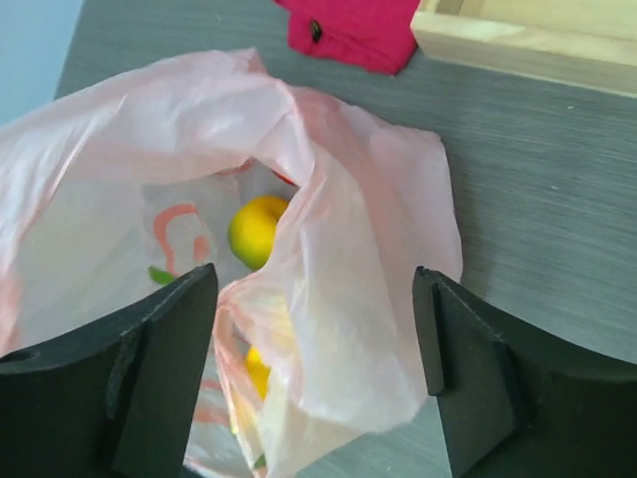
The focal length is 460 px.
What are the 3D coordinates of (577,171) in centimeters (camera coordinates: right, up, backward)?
(19.7, 5.1, -33.8)

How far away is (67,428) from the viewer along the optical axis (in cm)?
6.6

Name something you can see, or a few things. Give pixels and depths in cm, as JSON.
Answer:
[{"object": "round fruit", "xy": [255, 229], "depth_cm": 39.5}]

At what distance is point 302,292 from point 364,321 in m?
0.043

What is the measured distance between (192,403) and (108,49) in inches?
25.15

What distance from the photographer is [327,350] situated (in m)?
0.268

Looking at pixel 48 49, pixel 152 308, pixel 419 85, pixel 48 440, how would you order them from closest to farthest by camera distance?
pixel 48 440, pixel 152 308, pixel 419 85, pixel 48 49

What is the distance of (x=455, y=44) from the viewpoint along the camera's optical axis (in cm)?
35.5

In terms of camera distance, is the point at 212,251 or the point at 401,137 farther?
the point at 212,251

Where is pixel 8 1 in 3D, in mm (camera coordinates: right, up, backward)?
(-443, 340, -637)

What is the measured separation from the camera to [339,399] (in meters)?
0.278

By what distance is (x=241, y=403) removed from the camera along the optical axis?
0.379 metres

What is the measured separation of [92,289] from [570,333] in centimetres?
34.6

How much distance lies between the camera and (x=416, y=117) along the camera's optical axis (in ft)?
1.319

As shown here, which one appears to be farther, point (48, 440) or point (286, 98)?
point (286, 98)

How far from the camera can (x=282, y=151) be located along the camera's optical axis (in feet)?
0.786

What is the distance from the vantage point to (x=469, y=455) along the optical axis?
0.099m

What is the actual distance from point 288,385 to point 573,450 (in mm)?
252
